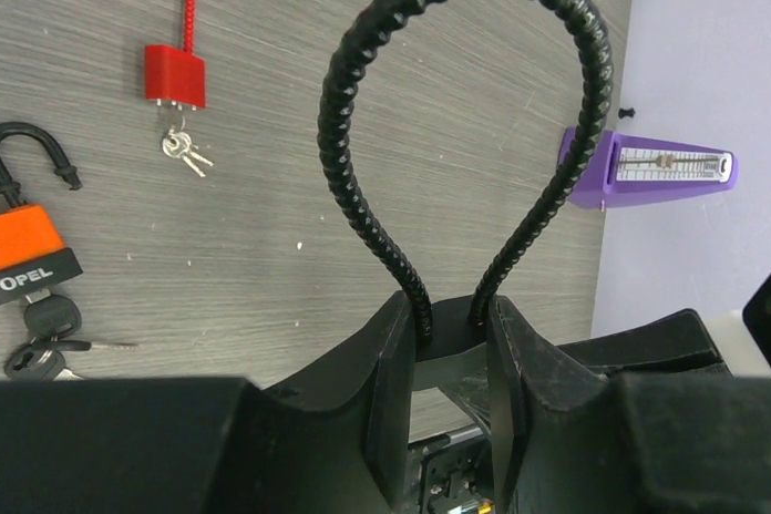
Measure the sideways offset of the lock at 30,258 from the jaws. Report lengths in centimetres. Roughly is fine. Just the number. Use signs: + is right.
-21
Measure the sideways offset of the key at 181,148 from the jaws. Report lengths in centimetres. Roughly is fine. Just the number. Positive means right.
-17
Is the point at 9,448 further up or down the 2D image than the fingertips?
down
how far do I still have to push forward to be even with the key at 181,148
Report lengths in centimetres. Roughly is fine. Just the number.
16
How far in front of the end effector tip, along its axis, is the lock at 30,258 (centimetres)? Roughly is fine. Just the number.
7
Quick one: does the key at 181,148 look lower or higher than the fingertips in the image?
higher
